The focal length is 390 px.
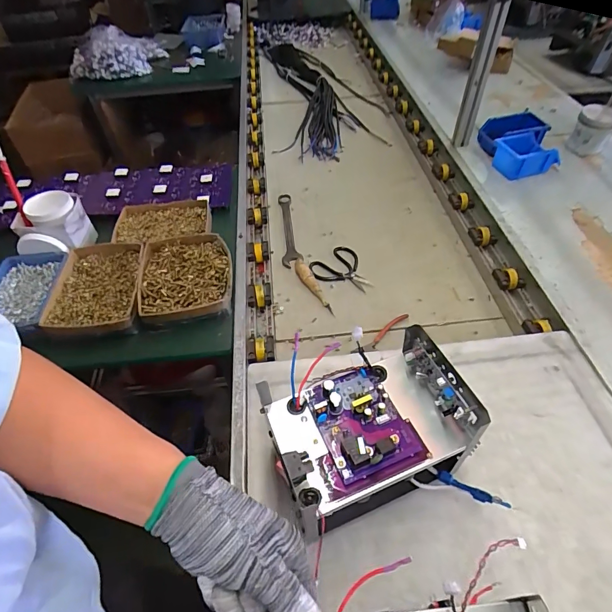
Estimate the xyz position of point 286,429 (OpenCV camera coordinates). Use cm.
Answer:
(-2.5, 15.7, 49.5)

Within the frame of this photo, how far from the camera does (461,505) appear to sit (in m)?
0.540

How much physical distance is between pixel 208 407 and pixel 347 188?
820 millimetres

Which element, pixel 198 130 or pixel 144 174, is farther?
pixel 198 130

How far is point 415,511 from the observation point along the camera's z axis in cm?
53.3

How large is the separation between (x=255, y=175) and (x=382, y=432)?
0.963 meters

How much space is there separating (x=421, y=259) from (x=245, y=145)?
73.7cm

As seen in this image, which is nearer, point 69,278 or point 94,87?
point 69,278

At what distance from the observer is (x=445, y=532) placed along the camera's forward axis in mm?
527

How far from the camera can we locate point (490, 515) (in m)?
0.534

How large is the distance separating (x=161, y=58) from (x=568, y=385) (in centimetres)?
210.8

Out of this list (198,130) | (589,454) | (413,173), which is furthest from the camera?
(198,130)

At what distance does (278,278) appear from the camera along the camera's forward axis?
0.959 m

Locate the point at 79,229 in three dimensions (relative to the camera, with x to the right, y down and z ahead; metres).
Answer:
(-0.506, -0.170, 0.867)

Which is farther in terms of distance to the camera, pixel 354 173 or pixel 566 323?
pixel 354 173

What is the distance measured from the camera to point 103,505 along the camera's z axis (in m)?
0.308

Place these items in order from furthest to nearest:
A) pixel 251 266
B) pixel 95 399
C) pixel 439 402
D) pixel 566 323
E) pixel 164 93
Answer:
pixel 164 93 > pixel 251 266 > pixel 566 323 > pixel 439 402 > pixel 95 399

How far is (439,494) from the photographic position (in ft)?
1.784

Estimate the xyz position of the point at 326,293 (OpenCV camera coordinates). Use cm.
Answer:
(4.8, -2.8, 91.2)

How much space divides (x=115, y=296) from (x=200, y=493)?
23.37 inches

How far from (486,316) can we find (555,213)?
444 millimetres

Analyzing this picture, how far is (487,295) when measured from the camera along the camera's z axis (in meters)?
0.899

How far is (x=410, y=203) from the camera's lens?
1186 mm
